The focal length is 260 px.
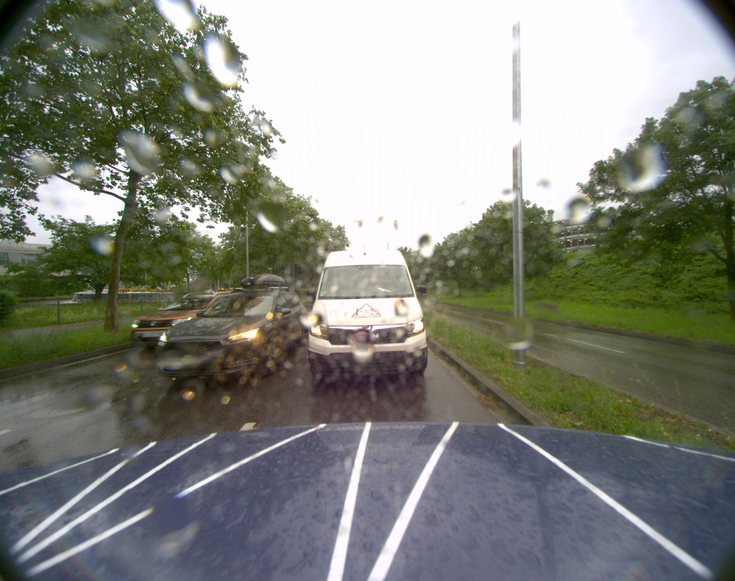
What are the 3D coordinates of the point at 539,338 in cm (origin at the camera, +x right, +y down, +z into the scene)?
(626, 165, 946)

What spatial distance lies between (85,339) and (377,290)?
1012 cm

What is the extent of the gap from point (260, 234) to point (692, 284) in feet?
97.8

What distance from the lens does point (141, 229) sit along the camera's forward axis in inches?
440

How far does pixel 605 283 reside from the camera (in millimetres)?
21431

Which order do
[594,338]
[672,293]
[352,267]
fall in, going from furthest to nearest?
[672,293] → [594,338] → [352,267]

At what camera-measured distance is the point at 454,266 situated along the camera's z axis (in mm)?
37620

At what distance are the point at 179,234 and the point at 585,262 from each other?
35759 mm

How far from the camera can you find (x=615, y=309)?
53.3 ft

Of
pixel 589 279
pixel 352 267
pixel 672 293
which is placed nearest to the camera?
pixel 352 267

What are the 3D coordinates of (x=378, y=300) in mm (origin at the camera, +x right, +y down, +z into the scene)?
(190, 123, 4855)

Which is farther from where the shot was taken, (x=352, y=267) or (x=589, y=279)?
(x=589, y=279)

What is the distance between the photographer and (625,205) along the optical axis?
10021 mm

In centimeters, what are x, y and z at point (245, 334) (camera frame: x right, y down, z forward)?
(-213, 71, 448)

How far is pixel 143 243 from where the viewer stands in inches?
459

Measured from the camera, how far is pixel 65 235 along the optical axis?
2273 cm

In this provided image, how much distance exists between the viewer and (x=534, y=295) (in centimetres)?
2677

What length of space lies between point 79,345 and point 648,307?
25.7 m

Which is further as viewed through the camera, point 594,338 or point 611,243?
point 611,243

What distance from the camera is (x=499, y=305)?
23809 millimetres

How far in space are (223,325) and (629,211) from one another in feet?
47.2

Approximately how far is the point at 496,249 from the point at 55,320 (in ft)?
101

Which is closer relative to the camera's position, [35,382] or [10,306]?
[35,382]
